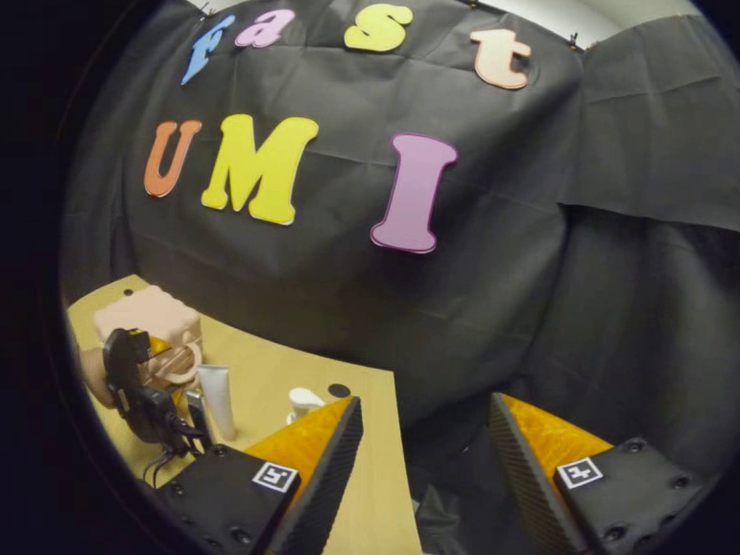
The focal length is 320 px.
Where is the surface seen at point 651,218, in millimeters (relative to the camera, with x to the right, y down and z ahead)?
(645, -154, 469)

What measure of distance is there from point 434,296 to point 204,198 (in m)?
0.761

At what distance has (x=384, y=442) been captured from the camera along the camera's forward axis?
0.536 m

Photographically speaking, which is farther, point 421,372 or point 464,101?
point 421,372

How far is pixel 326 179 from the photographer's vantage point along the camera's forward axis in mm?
763

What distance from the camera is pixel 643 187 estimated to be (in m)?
0.475

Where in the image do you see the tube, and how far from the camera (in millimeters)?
[217, 398], 417 millimeters

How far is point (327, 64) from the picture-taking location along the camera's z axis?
2.302 ft

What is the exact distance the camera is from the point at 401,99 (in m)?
0.714

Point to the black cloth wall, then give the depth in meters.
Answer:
(484,297), 0.802 meters

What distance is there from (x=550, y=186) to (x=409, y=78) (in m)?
0.559

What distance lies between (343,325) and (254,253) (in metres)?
0.334

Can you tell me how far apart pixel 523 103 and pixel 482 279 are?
2.023 ft

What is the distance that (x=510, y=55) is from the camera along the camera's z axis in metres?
0.647

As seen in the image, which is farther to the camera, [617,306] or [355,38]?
[355,38]

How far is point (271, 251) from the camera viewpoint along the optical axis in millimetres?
799

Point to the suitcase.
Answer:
(148, 316)

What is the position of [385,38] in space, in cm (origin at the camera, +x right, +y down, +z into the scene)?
(-0.5, -83.8, 67.2)

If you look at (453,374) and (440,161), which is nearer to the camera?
(440,161)

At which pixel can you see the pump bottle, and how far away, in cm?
(304, 404), 39.3 cm

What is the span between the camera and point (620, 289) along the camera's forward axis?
54.5 cm
